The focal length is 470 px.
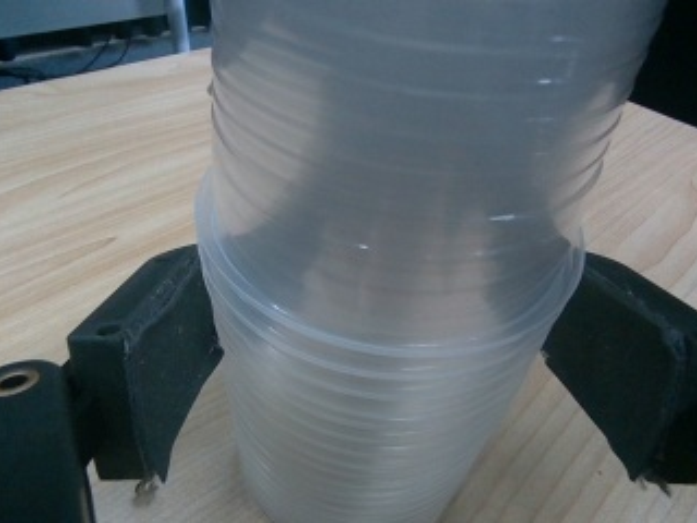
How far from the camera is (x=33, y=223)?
220 mm

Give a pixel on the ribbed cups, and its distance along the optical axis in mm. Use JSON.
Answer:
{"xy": [386, 271], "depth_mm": 63}

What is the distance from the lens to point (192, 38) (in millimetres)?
2026

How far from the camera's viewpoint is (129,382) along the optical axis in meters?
0.066

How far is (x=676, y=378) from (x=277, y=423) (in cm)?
6.3

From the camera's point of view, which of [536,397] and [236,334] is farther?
[536,397]

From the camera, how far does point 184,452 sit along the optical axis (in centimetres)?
14.9

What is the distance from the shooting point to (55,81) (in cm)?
32.9

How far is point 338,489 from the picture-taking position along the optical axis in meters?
0.090

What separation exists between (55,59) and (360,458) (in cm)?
216.6

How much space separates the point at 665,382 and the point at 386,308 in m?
0.045

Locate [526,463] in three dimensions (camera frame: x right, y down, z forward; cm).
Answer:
(5.8, 6.6, 15.7)

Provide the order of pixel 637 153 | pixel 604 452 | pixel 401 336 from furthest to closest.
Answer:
pixel 637 153
pixel 604 452
pixel 401 336

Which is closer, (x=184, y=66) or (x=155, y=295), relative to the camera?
(x=155, y=295)

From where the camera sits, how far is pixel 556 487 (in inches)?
5.97

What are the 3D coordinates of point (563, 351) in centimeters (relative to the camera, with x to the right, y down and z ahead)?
(4.4, 1.9, 9.8)

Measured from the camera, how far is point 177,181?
0.254 m
